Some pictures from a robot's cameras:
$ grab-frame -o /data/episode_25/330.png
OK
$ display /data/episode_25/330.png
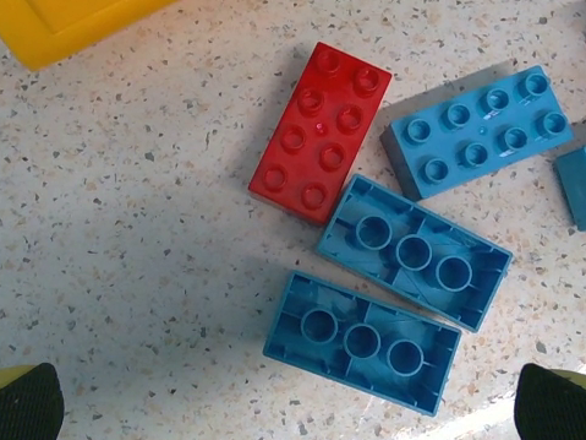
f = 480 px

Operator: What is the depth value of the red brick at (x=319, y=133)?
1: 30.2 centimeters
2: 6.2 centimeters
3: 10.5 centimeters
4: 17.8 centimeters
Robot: 4
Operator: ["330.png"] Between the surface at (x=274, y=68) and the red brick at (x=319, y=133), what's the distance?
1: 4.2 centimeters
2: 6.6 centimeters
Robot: 1
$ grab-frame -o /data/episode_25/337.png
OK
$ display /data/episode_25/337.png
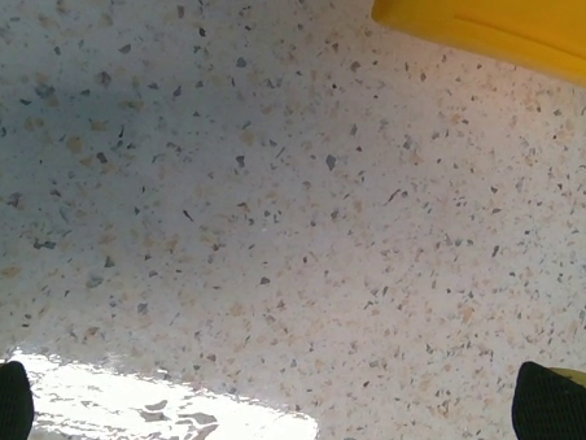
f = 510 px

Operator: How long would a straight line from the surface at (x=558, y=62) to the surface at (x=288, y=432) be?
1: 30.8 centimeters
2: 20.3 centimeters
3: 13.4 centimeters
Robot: 3
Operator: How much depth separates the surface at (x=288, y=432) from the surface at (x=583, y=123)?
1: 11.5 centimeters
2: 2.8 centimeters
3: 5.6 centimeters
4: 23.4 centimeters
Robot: 2
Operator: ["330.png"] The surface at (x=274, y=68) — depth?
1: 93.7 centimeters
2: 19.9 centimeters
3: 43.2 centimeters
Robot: 2
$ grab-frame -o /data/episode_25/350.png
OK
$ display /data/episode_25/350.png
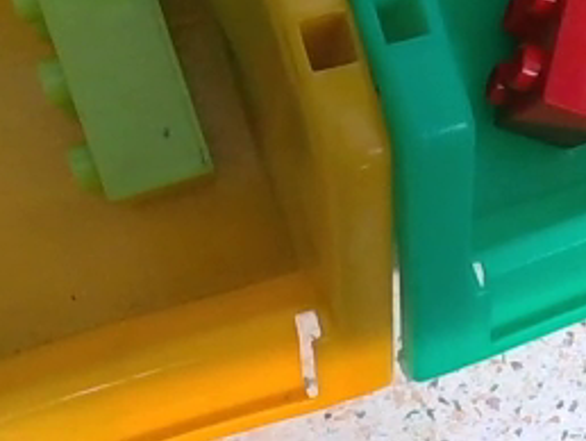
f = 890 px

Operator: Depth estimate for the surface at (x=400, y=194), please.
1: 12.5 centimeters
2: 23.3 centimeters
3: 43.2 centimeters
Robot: 1
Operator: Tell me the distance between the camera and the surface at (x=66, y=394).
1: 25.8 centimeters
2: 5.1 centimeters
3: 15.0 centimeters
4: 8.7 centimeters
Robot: 3
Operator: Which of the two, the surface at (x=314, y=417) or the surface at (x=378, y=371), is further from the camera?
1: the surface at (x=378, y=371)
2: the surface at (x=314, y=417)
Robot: 2
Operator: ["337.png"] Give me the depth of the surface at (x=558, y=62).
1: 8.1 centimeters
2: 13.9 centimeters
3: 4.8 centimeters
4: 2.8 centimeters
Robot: 2
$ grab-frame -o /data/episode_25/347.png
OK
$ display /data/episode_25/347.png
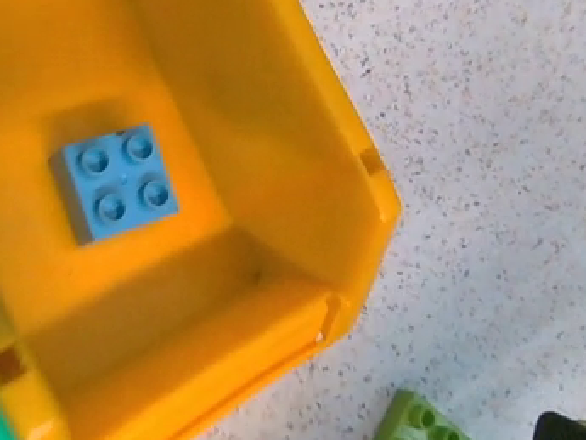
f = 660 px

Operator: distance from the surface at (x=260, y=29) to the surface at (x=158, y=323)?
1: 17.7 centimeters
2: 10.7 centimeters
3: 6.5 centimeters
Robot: 2
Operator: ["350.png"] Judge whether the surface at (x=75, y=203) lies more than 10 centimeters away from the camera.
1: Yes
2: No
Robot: 1
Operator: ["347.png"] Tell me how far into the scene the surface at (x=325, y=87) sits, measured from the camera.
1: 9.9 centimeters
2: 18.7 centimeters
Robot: 2
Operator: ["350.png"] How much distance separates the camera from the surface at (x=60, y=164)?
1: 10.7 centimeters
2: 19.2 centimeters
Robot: 2
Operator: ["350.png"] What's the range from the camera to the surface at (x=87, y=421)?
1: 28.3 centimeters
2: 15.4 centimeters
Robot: 2
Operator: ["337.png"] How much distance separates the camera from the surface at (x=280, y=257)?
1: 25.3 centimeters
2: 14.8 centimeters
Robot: 2
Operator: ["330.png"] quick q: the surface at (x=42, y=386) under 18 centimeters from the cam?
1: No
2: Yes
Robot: 2
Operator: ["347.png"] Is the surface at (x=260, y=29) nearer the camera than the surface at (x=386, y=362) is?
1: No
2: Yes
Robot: 2
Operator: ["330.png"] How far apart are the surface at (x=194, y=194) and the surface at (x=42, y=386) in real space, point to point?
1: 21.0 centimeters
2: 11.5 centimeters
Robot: 2
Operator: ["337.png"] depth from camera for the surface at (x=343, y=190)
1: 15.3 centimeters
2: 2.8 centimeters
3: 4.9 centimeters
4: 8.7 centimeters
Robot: 1
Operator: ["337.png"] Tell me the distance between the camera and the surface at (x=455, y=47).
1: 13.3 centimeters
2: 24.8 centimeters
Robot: 1
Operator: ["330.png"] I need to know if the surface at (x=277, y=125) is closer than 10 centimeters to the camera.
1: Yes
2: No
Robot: 2
